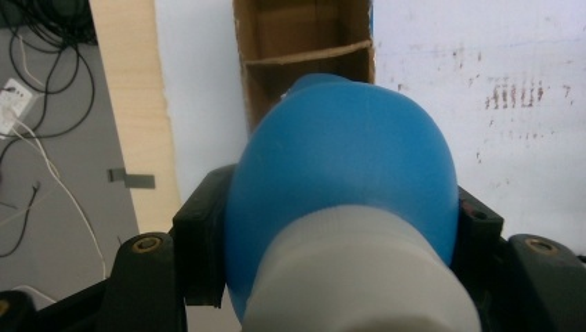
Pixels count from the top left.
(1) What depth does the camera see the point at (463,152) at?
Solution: 0.421 m
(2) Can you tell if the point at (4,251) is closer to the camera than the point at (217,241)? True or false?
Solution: false
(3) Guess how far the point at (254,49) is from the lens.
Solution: 0.317 m
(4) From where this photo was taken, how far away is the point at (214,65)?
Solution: 0.396 m
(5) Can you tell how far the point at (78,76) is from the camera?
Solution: 1.053 m
